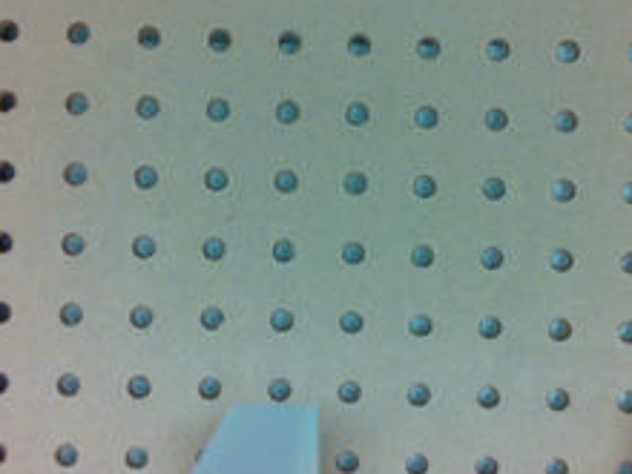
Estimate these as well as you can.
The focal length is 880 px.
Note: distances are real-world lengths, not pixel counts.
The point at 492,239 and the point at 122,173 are 5 inches apart.
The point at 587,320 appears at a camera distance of 13 inches.
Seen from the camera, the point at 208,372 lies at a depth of 13 inches.
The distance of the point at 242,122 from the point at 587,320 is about 6 inches.
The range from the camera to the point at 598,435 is 13 inches.
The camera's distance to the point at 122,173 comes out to 13 inches.
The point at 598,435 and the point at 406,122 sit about 5 inches from each other.
